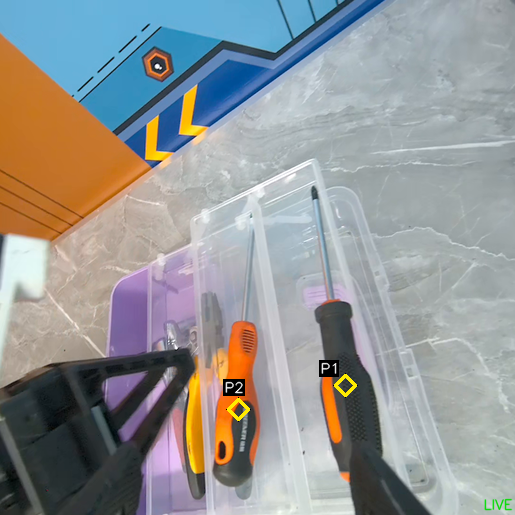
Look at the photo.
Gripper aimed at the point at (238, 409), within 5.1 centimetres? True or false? False.
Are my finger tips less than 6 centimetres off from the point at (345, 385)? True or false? False.
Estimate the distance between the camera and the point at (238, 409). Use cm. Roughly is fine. 22 centimetres.
